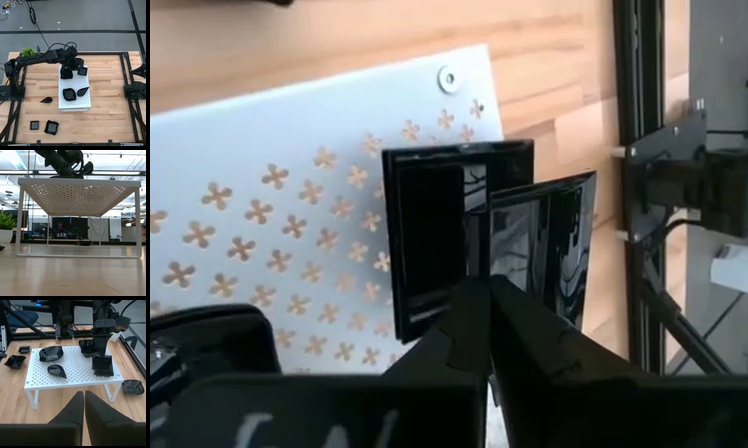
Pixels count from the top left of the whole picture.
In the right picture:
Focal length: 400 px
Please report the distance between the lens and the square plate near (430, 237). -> About 13.4 centimetres from the camera.
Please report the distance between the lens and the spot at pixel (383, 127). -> About 13.5 centimetres from the camera.
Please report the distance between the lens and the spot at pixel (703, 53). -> About 235.8 centimetres from the camera.
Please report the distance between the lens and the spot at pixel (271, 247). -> About 11.7 centimetres from the camera.
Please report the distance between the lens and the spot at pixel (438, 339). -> About 7.0 centimetres from the camera.
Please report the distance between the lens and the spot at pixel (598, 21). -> About 41.4 centimetres from the camera.
